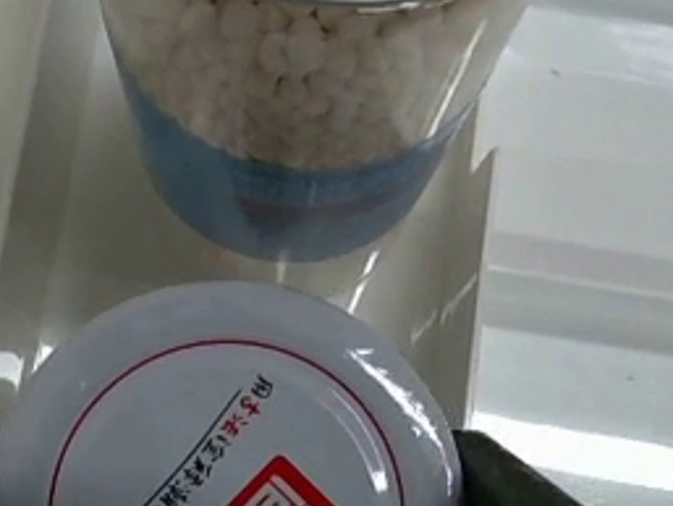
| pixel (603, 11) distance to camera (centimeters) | 25.2 |
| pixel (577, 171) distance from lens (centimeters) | 24.5 |
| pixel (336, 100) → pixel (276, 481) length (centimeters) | 4.7 |
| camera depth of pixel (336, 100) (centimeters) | 12.3 |
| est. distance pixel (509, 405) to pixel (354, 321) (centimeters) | 10.3 |
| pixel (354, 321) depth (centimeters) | 13.4 |
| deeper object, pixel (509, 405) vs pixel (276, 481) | pixel (509, 405) |
